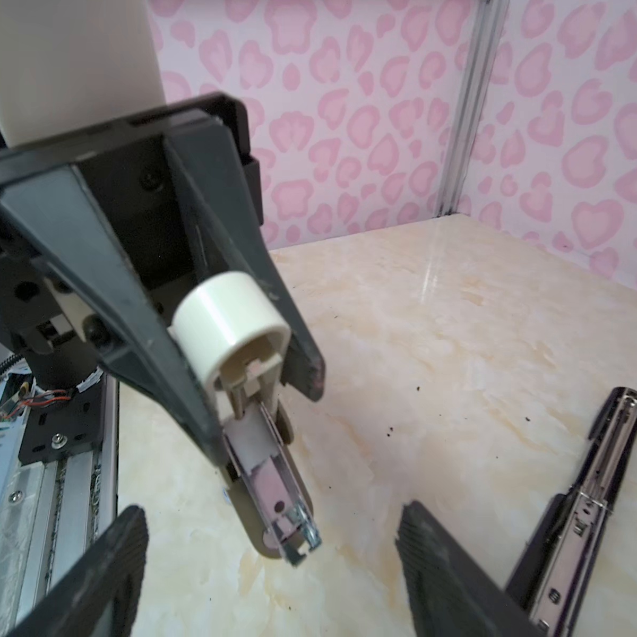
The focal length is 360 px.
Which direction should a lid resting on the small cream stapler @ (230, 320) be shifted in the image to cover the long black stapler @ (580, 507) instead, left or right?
Right.
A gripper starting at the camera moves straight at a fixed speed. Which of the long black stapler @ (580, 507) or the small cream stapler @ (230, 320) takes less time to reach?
The small cream stapler.
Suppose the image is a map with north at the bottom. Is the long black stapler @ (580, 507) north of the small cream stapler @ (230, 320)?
Yes.
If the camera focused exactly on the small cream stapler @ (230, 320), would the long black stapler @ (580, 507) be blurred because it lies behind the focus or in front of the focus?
Behind the focus.
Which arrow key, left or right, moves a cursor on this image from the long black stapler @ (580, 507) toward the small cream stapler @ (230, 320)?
Left.
